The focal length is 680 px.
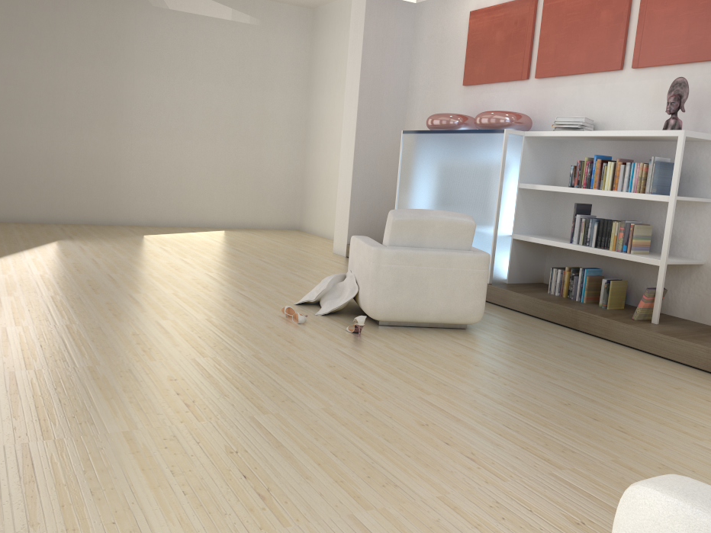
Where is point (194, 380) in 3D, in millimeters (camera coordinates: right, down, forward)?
(-811, 571, 3397)

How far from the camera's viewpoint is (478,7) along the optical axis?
7328 millimetres

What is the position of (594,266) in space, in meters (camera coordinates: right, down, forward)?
(2.11, 0.00, 5.99)

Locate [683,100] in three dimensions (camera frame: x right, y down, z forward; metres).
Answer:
(2.41, -1.22, 4.98)

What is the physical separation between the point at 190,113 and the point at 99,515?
885 cm

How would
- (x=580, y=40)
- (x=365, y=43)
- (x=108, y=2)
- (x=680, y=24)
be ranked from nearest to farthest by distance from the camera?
(x=680, y=24) → (x=580, y=40) → (x=365, y=43) → (x=108, y=2)

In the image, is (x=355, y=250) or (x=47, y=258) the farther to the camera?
(x=47, y=258)

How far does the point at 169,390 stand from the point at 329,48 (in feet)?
26.9

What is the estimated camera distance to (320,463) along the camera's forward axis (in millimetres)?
2566

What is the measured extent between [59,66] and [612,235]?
7.63 meters

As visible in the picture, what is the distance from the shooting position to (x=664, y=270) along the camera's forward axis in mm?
4889

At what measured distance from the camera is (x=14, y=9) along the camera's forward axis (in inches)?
348

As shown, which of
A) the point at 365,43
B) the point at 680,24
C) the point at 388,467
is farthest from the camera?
the point at 365,43

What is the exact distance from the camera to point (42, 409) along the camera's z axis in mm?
2859

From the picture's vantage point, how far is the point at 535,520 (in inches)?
89.6

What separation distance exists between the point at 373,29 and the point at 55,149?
15.5 ft

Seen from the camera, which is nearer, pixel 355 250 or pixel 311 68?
pixel 355 250

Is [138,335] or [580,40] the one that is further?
[580,40]

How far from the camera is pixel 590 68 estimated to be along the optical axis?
598cm

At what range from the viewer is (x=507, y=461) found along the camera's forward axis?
2730 mm

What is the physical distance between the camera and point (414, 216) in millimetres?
4789

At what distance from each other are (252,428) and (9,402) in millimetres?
1067

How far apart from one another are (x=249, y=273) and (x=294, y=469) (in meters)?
4.32
